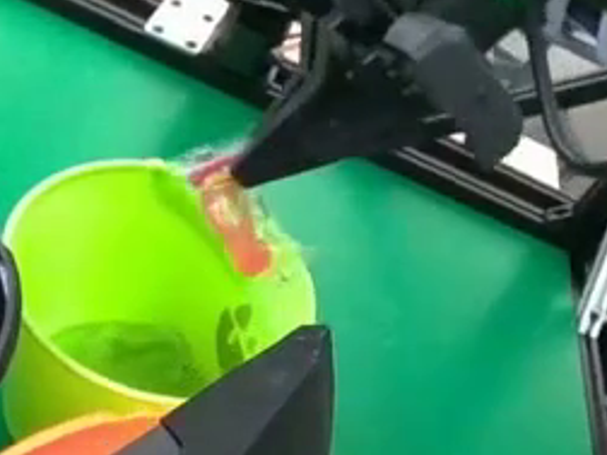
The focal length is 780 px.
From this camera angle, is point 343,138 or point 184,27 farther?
point 184,27

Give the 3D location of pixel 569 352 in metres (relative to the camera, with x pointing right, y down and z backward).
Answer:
(0.225, 0.106, -0.636)

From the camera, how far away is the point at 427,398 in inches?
21.41

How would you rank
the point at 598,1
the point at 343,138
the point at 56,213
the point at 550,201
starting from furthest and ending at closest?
the point at 550,201 > the point at 56,213 > the point at 343,138 > the point at 598,1

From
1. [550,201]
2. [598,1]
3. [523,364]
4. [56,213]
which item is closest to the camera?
[598,1]

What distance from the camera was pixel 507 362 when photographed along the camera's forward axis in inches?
23.63

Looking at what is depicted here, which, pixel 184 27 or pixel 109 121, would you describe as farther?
pixel 184 27

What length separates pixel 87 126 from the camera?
608 mm

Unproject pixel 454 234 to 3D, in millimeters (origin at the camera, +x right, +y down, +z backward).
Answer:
(136, 6, -689)

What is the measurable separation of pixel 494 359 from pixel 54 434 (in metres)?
0.39

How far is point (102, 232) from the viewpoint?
1.442 feet

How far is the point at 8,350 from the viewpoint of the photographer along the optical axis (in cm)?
29.3

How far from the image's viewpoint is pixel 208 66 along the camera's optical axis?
27.44 inches

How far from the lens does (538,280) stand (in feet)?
2.27

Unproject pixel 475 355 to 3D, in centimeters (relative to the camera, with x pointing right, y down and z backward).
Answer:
(13.4, 9.9, -59.2)

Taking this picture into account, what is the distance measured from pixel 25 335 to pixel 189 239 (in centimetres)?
13.3

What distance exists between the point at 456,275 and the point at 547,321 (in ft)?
0.30

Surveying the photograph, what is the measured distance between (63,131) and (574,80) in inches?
16.15

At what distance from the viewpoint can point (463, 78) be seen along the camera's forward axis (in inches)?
10.15

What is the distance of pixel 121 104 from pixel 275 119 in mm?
336

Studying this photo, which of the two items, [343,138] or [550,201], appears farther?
[550,201]

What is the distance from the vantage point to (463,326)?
61.2 centimetres

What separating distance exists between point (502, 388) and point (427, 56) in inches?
15.22
